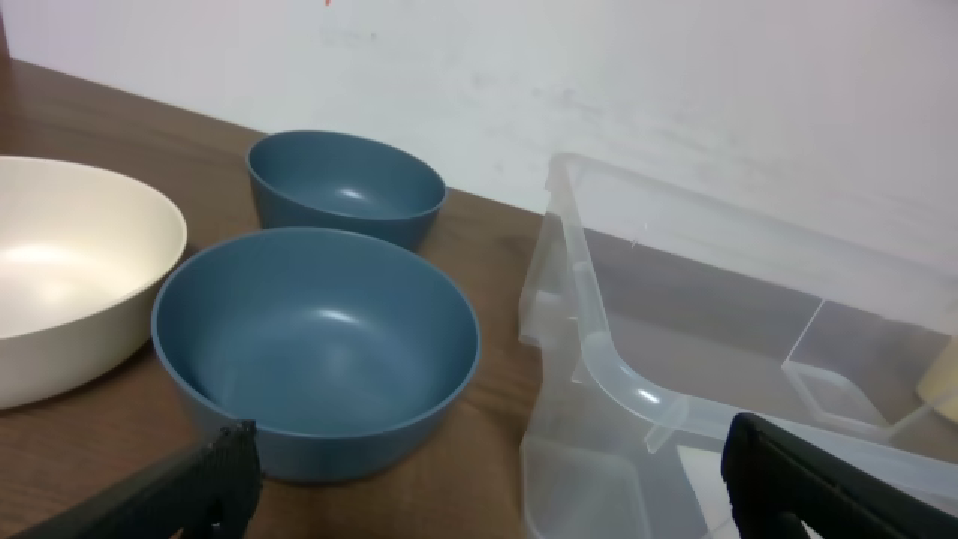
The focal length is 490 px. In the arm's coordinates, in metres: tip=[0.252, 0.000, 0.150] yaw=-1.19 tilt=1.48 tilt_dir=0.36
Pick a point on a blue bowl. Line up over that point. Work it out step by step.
Blue bowl: at (313, 352)
Where the gripper would land: below the image
Error right in the image ≈ -0.064 m
Error up in the image ≈ 0.176 m
Image right, in the arm's axes = (cos(yaw), sin(yaw)) = (cos(-1.19), sin(-1.19)) = (0.372, -0.928)
Image up, in the arm's axes = (-sin(yaw), cos(yaw)) = (0.928, 0.372)
Move = error right × image right + error up × image up = -0.064 × (0.372, -0.928) + 0.176 × (0.928, 0.372) = (0.140, 0.125) m
Goal = tip + move = (0.252, 0.000) + (0.140, 0.125) = (0.392, 0.125) m
Length of the move = √(0.140² + 0.125²) = 0.188 m
Lined up to begin with (within 0.02 m)? 0.188 ≥ 0.02, so no
